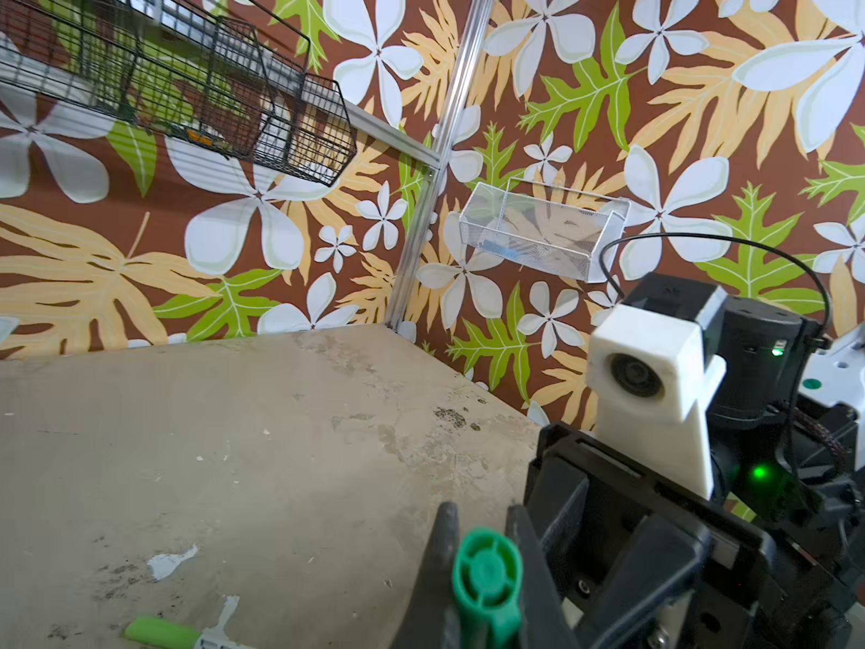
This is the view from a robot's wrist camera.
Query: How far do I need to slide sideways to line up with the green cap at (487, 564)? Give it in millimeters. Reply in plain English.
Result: Around 2 millimeters to the right.
